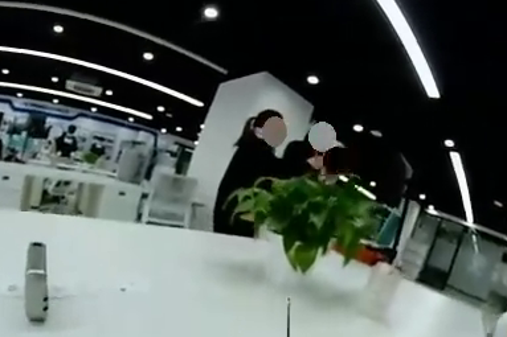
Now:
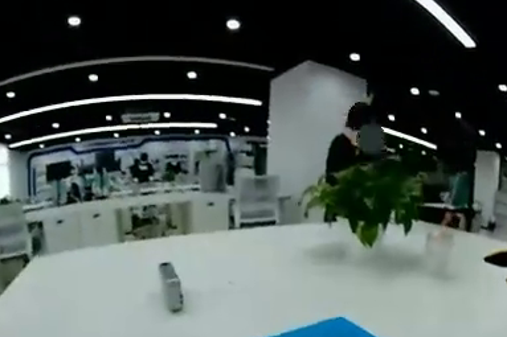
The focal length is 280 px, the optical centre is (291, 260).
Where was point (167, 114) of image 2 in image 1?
[109, 92]
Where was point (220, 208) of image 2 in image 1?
[130, 200]
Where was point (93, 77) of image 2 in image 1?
[58, 28]
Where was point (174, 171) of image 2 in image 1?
[96, 153]
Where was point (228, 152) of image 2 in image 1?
[153, 148]
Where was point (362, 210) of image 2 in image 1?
[302, 228]
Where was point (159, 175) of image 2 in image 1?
[81, 154]
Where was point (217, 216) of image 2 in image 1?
[125, 207]
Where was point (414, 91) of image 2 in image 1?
[358, 128]
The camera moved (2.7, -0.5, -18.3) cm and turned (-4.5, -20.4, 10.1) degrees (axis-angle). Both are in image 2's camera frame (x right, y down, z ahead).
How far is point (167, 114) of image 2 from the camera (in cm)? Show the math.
Same point in image 1: (109, 92)
Lens distortion: too large to triangulate
Depth by eye ~ 441.8 cm
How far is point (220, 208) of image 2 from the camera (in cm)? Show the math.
Same point in image 1: (130, 200)
Lens distortion: too large to triangulate
Depth by eye ~ 273.6 cm
